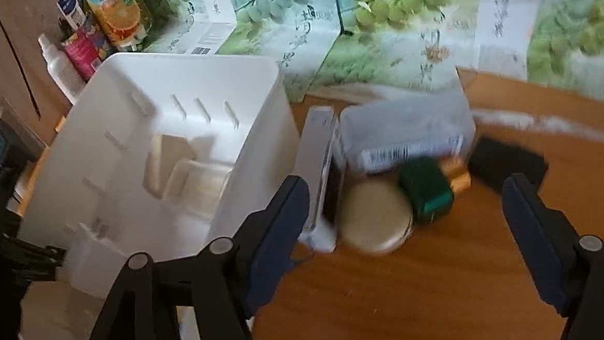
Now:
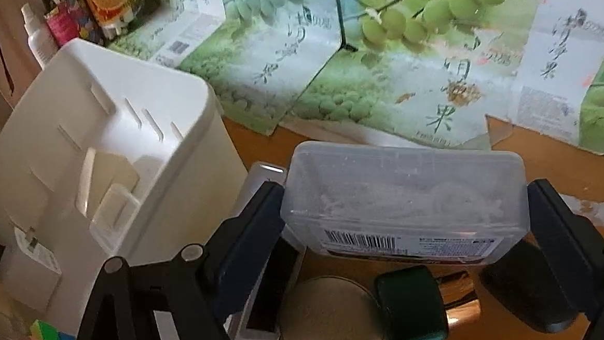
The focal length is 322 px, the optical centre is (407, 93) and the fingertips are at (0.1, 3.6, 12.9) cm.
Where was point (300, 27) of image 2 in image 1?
[306, 22]
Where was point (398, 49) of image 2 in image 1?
[385, 29]
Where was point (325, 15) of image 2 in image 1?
[326, 10]
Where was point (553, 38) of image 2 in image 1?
[496, 6]
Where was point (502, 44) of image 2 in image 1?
[460, 15]
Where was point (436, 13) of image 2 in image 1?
out of view
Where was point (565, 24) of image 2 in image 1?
out of view
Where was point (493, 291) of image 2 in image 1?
[479, 179]
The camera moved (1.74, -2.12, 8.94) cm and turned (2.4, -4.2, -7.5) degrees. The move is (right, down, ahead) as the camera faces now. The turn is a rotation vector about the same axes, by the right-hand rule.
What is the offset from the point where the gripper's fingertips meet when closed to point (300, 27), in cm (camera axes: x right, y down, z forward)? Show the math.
In image 1: (306, 22)
Lens distortion: small
With the camera's turn undone = (306, 22) rotated by (-2.4, 4.2, 7.5) degrees = (341, 27)
Parallax in x = 341 - 300 = 41 px
Pixels from centre = 341 - 407 = -66 px
Depth = (focal length × move right - pixels from centre × move ahead) / parallax = (322 × 1.74 - (-66) × 8.94) / 41 = (560.28 - (-590.04)) / 41 = 1150.32 / 41 = 28.1 cm
Right of the camera ≈ -9.8 cm
Down from the camera ≈ -6.1 cm
From the fingertips = (right, down, depth) - fingertips = (-9.8, -6.1, 28.1) - (0.1, 3.6, 12.9) = (-9.9, -9.7, 15.2) cm
Would closing now pinch that exact spot? no
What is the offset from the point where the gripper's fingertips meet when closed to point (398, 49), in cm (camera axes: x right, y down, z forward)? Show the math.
In image 1: (385, 29)
Lens distortion: small
With the camera's turn undone = (385, 29) rotated by (-2.4, 4.2, 7.5) degrees = (416, 42)
Parallax in x = 416 - 398 = 18 px
Pixels from centre = 416 - 407 = 9 px
Depth = (focal length × move right - pixels from centre × move ahead) / parallax = (322 × 1.74 - 9 × 8.94) / 18 = (560.28 - 80.46) / 18 = 479.82 / 18 = 26.7 cm
Right of the camera = (x - centre x) × depth / focal length = (398 - 407) × 26.7 / 322 = -0.7 cm
Down from the camera = (y - centre y) × depth / focal length = (49 - 93) × 26.7 / 322 = -3.6 cm
From the fingertips = (right, down, depth) - fingertips = (-0.7, -3.6, 26.7) - (0.1, 3.6, 12.9) = (-0.8, -7.2, 13.8) cm
Would closing now pinch that exact spot? no
